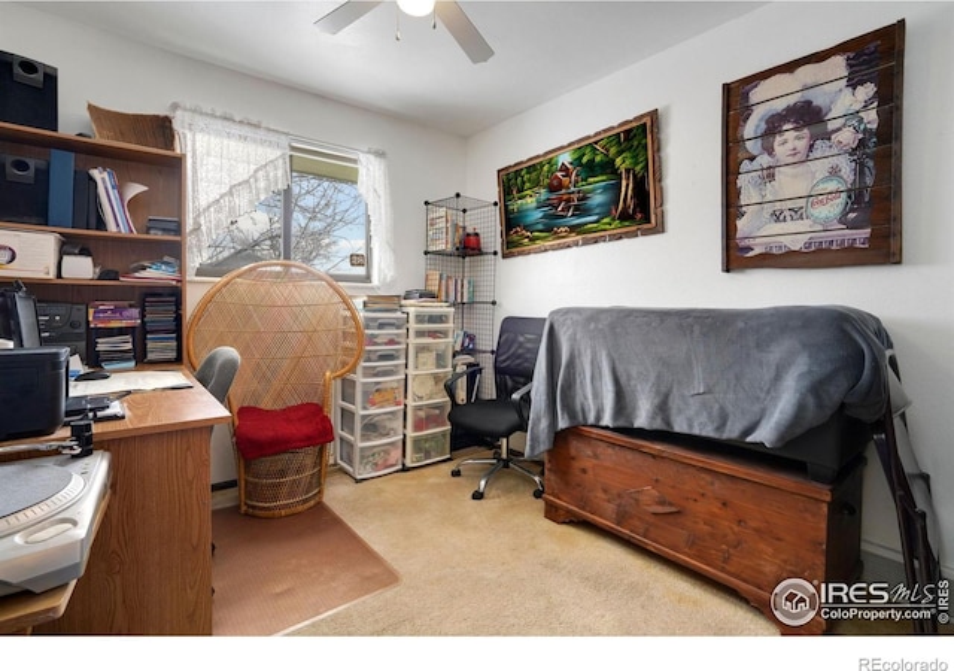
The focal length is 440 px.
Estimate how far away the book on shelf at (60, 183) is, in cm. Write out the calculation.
Edge pixels: (62, 150), (59, 227)
Physical size: about 32.9 cm
Size in the image = sqrt((62 - 59)^2 + (227 - 150)^2) = 77 px
Distance = focal length * physical size / size in the image = 440 * 32.9 / 77 = 188.0 cm
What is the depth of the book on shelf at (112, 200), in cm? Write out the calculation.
Edge pixels: (98, 167), (122, 233)
Physical size: about 32.6 cm
Size in the image = sqrt((122 - 98)^2 + (233 - 167)^2) = 70 px
Distance = focal length * physical size / size in the image = 440 * 32.6 / 70 = 204.9 cm
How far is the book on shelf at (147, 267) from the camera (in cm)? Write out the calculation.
Edge pixels: (121, 274), (180, 278)
Physical size: about 29.4 cm
Size in the image = sqrt((180 - 121)^2 + (278 - 274)^2) = 59 px
Distance = focal length * physical size / size in the image = 440 * 29.4 / 59 = 219.3 cm
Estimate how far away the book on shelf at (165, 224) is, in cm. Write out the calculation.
Edge pixels: (145, 225), (180, 226)
Physical size: about 17.4 cm
Size in the image = sqrt((180 - 145)^2 + (226 - 225)^2) = 35 px
Distance = focal length * physical size / size in the image = 440 * 17.4 / 35 = 218.7 cm
